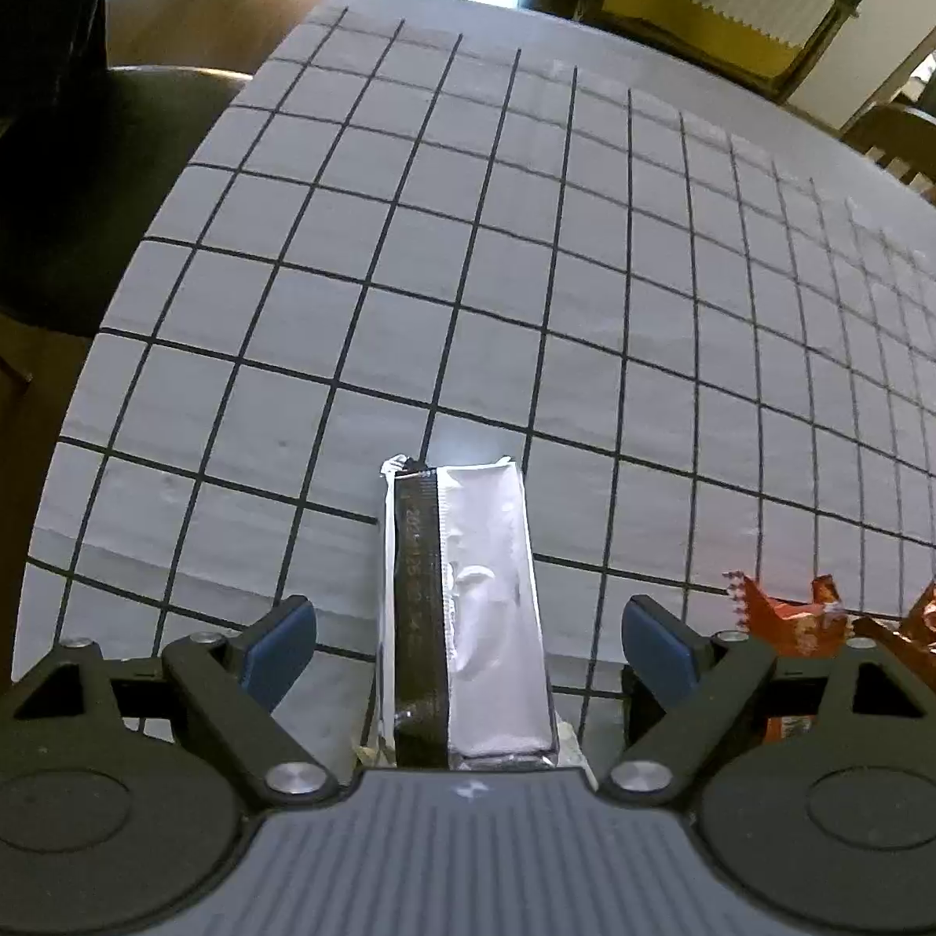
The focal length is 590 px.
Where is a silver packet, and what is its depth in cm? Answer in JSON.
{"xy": [465, 687], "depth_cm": 14.8}
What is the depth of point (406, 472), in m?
0.20
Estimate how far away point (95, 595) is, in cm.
17.3
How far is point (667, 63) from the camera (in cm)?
34.6
